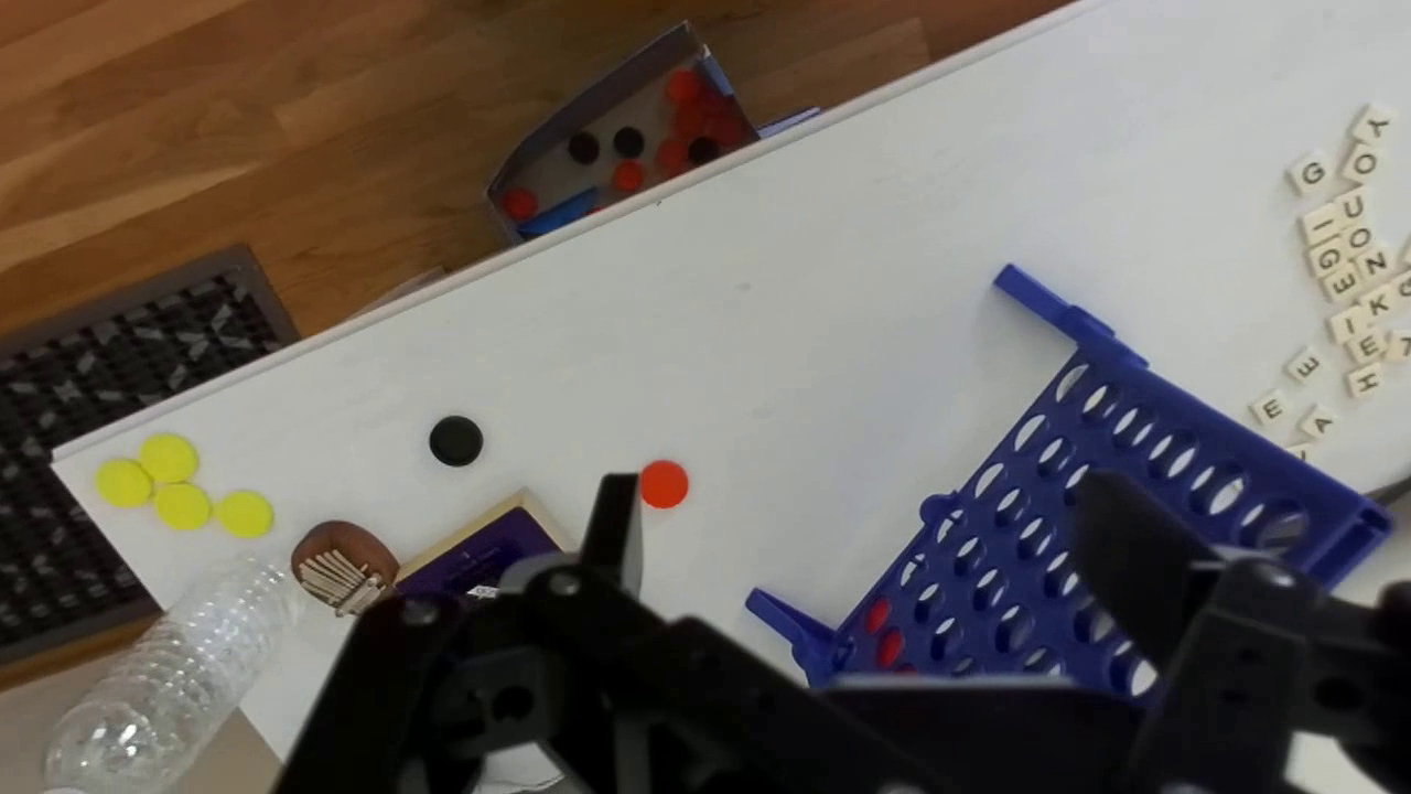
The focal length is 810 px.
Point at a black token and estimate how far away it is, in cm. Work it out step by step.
Position in the image: (458, 439)
Edge pixels: (429, 441), (483, 441)
Size in the image = 483 − 429 = 54 px
Real size ≈ 3.3 cm
Distance from the camera = focal length × real size / size in the image = 810 × 3.3 / 54 = 49.5 cm
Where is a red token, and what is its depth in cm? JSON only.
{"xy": [664, 475], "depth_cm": 51.6}
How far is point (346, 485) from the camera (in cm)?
51.4
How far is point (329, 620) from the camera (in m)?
0.547
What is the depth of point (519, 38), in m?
1.001
